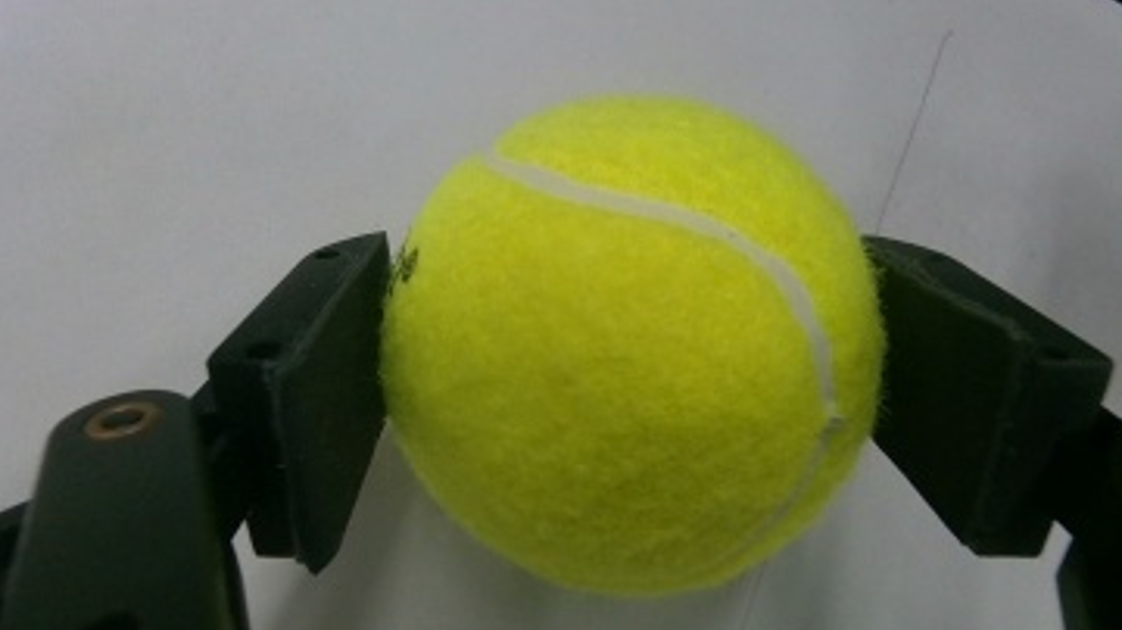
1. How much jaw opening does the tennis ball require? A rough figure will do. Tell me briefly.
About 0.05 meters, judging by the image.
